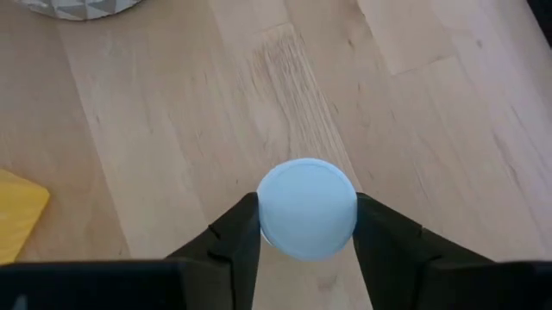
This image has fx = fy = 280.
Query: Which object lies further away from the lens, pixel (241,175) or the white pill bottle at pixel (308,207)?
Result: pixel (241,175)
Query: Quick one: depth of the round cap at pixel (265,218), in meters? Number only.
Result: 0.098
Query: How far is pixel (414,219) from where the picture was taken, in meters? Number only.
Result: 0.168
